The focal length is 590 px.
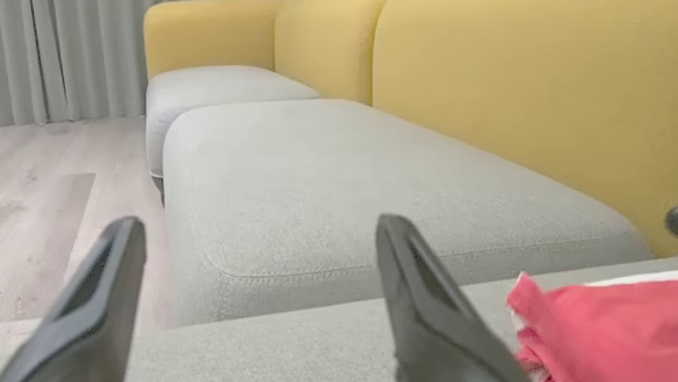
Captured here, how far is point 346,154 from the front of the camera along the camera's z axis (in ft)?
3.11

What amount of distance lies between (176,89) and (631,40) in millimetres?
1506

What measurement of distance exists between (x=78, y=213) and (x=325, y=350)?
63.35 inches

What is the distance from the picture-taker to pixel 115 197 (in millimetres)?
1922

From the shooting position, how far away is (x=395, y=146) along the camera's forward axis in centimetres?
104.0

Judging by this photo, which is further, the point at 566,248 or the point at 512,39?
the point at 512,39

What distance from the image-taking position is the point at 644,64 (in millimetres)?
803

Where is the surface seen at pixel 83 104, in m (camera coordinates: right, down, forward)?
(-1.542, -0.527, 3.392)

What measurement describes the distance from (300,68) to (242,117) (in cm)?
107.4

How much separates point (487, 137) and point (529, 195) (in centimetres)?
35.8

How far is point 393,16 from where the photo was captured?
61.73 inches

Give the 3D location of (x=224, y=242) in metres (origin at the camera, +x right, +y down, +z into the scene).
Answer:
(-0.133, 0.061, 0.673)

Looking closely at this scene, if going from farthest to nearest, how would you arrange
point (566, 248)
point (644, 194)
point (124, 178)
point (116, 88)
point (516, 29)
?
1. point (116, 88)
2. point (124, 178)
3. point (516, 29)
4. point (644, 194)
5. point (566, 248)

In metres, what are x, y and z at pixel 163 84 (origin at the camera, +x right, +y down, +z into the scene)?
(-0.672, -0.407, 2.187)

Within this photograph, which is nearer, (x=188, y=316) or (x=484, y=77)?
(x=188, y=316)

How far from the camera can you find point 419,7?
1.42 m

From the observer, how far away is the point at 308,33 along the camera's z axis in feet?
7.30

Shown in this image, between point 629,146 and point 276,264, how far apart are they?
20.21 inches

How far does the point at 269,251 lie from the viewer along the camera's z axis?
0.65 meters

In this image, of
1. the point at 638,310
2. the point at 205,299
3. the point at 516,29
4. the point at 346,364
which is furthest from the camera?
the point at 516,29

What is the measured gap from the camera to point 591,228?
2.438ft

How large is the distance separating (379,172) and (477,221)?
0.589 ft

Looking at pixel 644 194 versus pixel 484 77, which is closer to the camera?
pixel 644 194
